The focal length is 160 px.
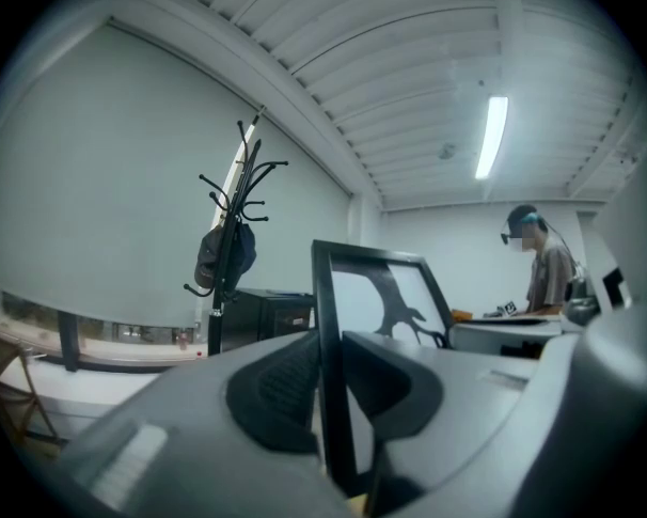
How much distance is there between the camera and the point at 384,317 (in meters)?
0.128

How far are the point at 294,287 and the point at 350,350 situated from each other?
4.624ft

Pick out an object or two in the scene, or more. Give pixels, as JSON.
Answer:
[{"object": "person", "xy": [548, 277]}]

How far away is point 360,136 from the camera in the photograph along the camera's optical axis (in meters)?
1.584

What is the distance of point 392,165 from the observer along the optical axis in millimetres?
1955

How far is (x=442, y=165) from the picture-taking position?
66.61 inches

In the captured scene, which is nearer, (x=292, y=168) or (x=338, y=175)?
(x=292, y=168)

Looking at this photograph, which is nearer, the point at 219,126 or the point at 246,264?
the point at 246,264

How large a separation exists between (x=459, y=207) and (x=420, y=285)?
3137mm

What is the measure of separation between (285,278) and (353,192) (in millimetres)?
1745

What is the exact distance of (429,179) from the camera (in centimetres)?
205.6

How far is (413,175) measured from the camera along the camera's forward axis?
2.059m

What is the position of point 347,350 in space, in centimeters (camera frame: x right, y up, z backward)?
(1.5, -5.9, -9.6)

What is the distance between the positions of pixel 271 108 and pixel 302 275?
5.286 ft

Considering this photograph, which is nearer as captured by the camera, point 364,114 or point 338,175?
point 364,114

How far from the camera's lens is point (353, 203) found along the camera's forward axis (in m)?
2.327

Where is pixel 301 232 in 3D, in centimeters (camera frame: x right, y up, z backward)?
(-21.1, 25.8, -152.6)

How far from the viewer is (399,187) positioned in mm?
2422
